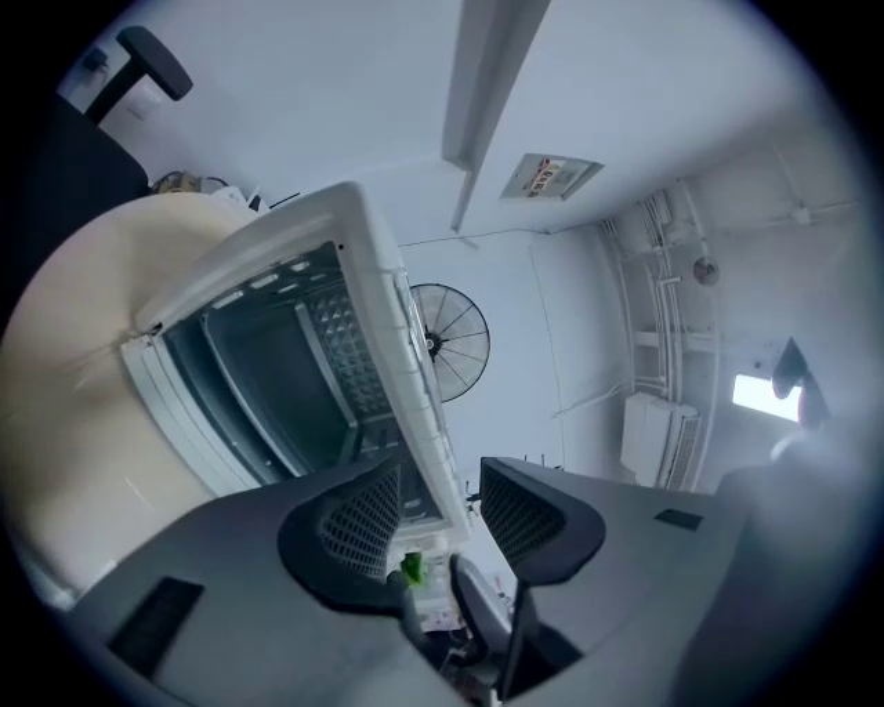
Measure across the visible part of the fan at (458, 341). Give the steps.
Real span ~ 70.0 cm
Edges: (442, 284), (471, 387)
Span in the image = sqrt((471 - 442)**2 + (387 - 284)**2) = 107 px
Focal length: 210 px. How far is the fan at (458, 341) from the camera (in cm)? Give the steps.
Distance = focal length * real span / span in the image = 210 * 70.0 / 107 = 137.4 cm
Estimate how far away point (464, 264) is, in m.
1.644
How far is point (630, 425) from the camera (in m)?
1.708
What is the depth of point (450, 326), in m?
1.340
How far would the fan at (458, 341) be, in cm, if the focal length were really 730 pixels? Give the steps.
Distance = focal length * real span / span in the image = 730 * 70.0 / 107 = 477.6 cm
